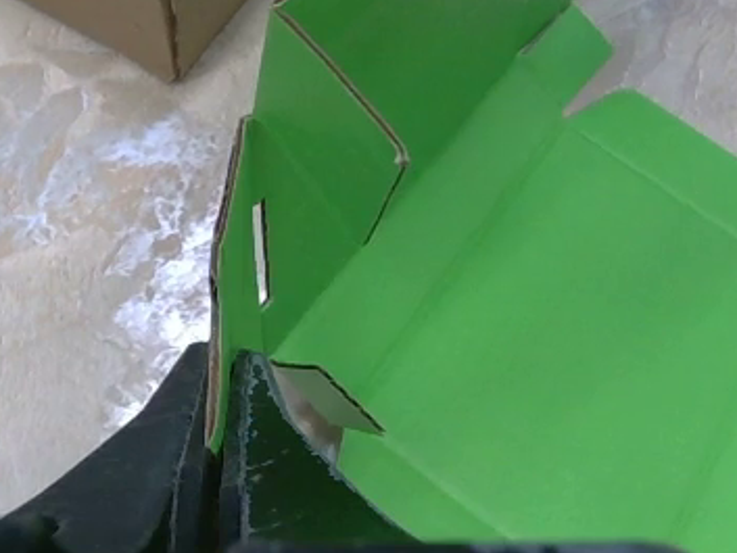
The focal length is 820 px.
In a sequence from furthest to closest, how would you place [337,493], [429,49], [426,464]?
[426,464] → [429,49] → [337,493]

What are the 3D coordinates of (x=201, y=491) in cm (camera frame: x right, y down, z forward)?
(-1.8, 2.3, 8.5)

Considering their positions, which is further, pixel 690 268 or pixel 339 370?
pixel 690 268

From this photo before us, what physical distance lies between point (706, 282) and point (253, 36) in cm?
14.9

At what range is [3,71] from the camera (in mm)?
226

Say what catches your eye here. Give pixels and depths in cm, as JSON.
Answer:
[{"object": "box", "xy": [575, 293], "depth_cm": 23.2}]

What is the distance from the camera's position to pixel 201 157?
0.748 feet

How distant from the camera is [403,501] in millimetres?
204

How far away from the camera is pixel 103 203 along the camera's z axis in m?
0.219

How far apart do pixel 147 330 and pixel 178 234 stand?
2.8 cm

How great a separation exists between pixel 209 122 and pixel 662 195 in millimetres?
133

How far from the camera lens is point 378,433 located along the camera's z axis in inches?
8.20

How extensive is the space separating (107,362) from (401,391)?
3.02 inches

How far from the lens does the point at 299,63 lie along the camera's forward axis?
0.380 ft

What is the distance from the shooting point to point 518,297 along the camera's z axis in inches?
9.03

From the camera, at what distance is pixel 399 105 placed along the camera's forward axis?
7.22 inches

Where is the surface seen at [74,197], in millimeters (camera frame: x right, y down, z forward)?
(-82, -22, 218)

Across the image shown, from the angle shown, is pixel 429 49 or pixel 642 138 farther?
pixel 642 138
